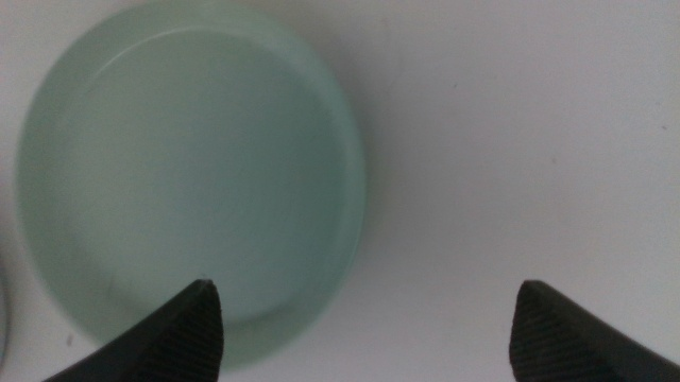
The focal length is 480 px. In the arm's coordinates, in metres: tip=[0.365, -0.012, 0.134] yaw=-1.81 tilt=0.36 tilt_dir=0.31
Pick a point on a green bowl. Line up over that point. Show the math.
Green bowl: at (192, 176)
Going straight down, the gripper lands at: (402, 238)
Offset right in the picture ≈ -0.116 m
Offset up in the picture ≈ 0.030 m
Picture right, in the arm's axes = (cos(yaw), sin(yaw)) = (cos(-1.81), sin(-1.81)) = (-0.237, -0.972)
Picture up, in the arm's axes = (-sin(yaw), cos(yaw)) = (0.972, -0.237)
Move = offset right × picture right + offset up × picture up = -0.116 × (-0.237, -0.972) + 0.030 × (0.972, -0.237) = (0.057, 0.106) m
Goal = tip + move = (0.365, -0.012) + (0.057, 0.106) = (0.422, 0.094) m
Distance to move = √(0.057² + 0.106²) = 0.120 m
Lined up already (within 0.02 m)? 0.120 ≥ 0.02, so no
